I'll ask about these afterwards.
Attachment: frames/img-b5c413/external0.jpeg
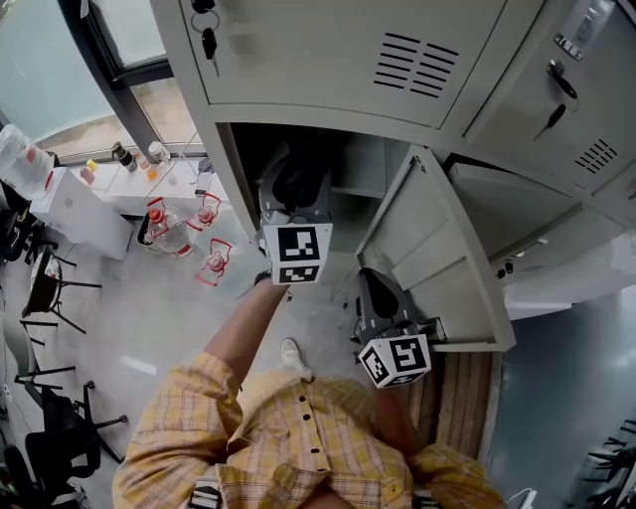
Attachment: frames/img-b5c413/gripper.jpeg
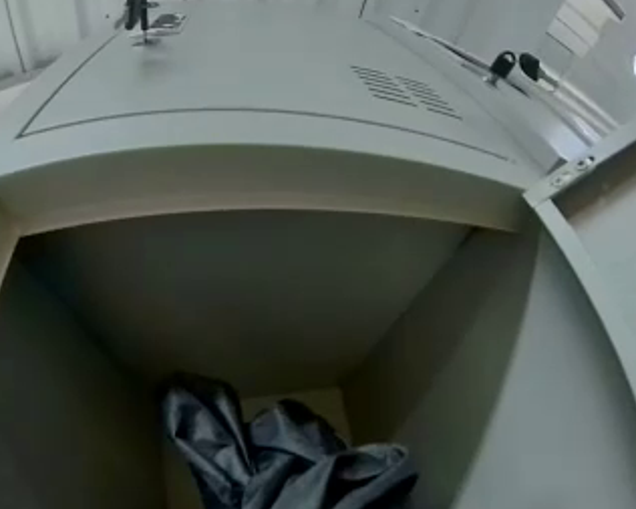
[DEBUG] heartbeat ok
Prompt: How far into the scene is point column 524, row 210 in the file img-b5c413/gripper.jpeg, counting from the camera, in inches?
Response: 6.3

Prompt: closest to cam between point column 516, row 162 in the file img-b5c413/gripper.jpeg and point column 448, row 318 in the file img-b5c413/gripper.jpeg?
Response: point column 516, row 162 in the file img-b5c413/gripper.jpeg

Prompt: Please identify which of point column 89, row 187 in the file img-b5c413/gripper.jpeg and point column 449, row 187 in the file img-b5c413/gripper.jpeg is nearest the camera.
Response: point column 89, row 187 in the file img-b5c413/gripper.jpeg

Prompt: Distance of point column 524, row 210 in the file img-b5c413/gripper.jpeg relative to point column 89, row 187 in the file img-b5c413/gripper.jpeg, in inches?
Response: 8.0

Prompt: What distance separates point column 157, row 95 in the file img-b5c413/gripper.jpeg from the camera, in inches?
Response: 5.2

